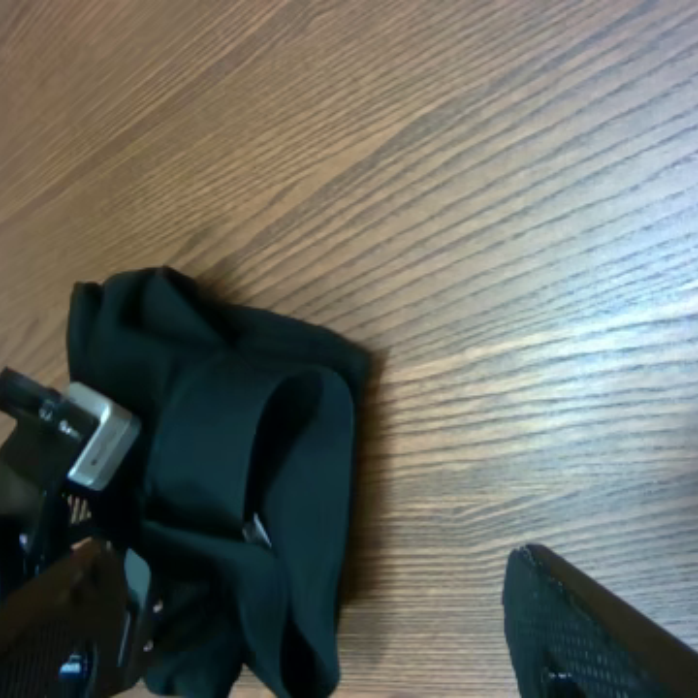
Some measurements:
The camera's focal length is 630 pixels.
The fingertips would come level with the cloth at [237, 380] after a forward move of 21.6 centimeters.
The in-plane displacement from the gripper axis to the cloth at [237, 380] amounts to 4.0 centimeters left and 8.0 centimeters down.
